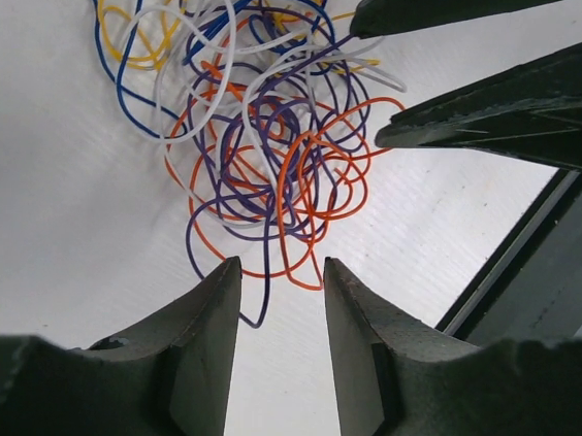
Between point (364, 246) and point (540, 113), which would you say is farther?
point (364, 246)

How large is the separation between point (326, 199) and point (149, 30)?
0.420ft

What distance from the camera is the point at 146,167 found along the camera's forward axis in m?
0.192

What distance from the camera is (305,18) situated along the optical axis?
203mm

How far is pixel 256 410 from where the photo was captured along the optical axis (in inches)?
10.93

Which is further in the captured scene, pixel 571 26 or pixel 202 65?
pixel 571 26

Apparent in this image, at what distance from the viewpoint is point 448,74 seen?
9.83 inches

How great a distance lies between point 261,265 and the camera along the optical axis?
23.8 cm

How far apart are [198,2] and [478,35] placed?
172mm

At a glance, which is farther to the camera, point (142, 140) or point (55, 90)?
point (142, 140)

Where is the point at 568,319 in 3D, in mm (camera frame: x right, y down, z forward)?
(262, 96, 385)

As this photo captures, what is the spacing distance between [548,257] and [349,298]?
318 mm

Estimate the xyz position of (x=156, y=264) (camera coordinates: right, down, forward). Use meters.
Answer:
(-0.071, 0.024, 0.211)

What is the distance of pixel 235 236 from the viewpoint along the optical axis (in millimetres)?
225

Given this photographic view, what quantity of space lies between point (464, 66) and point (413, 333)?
22.4 centimetres

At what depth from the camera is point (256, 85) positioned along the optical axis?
198 millimetres

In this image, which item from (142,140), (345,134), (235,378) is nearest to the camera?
(142,140)

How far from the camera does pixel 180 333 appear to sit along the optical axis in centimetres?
8.1

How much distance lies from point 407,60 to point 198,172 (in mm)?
136

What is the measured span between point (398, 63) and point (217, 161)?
0.119 metres

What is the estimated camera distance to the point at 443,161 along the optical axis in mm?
270

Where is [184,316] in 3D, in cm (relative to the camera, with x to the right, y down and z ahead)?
(-2.4, 2.2, 9.1)

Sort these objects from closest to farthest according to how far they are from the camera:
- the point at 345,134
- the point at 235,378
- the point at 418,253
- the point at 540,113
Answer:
the point at 540,113
the point at 345,134
the point at 235,378
the point at 418,253
